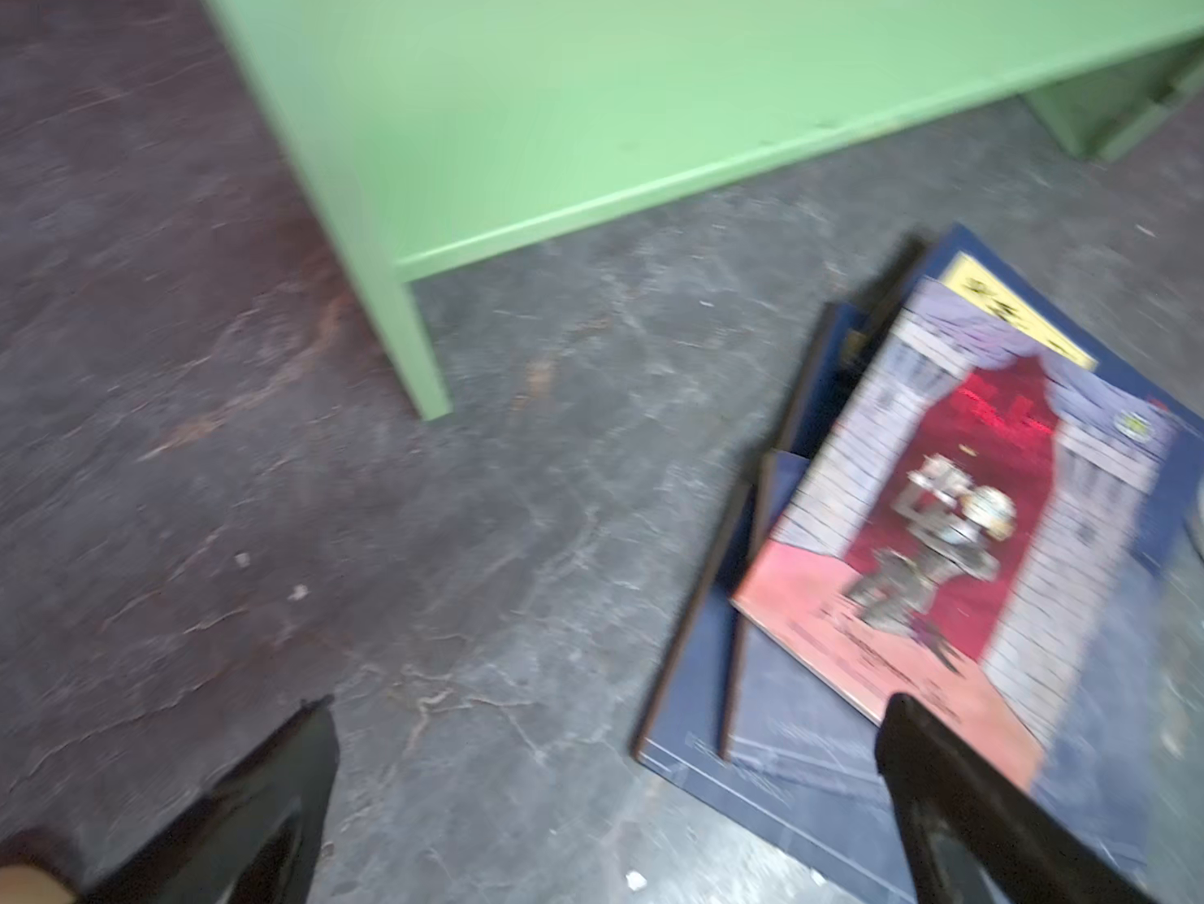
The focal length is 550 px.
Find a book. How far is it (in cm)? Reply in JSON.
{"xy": [1050, 705], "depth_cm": 22.5}
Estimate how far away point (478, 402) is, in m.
0.28
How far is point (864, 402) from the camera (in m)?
0.27
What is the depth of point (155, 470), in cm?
25.0
